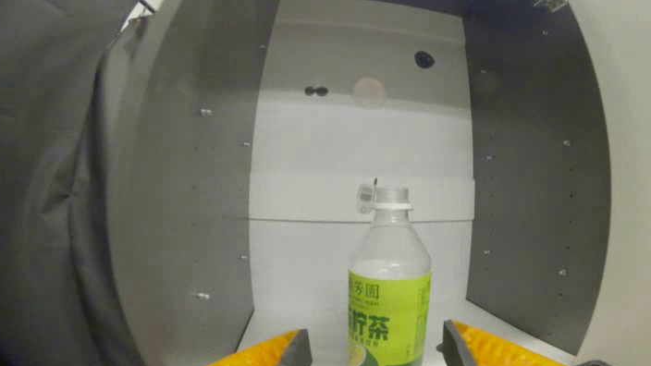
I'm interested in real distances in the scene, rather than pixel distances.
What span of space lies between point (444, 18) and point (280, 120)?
0.407m

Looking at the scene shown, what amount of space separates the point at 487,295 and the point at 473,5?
1.937 feet

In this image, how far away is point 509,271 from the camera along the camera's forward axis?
337mm

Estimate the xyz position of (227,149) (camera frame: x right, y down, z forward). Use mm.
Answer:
(-105, -39, 300)

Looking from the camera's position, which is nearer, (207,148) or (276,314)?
(207,148)

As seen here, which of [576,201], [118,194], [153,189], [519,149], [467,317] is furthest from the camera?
[467,317]

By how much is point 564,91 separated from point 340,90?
1.075 feet

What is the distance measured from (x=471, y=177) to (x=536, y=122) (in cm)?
18.4

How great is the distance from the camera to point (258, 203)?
428 mm

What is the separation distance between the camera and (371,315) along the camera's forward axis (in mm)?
193

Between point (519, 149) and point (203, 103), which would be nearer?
point (203, 103)

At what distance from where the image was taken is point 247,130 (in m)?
0.392

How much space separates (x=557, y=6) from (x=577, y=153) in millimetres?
212

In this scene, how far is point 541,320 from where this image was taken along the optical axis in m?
0.253

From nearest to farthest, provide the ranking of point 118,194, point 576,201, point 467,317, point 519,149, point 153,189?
point 118,194
point 153,189
point 576,201
point 519,149
point 467,317

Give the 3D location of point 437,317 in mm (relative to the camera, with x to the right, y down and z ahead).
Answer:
(168, 244, 396)

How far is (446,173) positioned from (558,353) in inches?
14.17

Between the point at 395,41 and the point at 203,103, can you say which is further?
the point at 395,41

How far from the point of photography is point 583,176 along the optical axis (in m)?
0.217

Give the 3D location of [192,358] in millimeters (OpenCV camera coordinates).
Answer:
(-106, 148, 169)

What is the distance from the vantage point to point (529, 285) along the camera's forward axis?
291mm

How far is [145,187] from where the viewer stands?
143 mm

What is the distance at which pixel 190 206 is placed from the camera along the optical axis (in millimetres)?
208
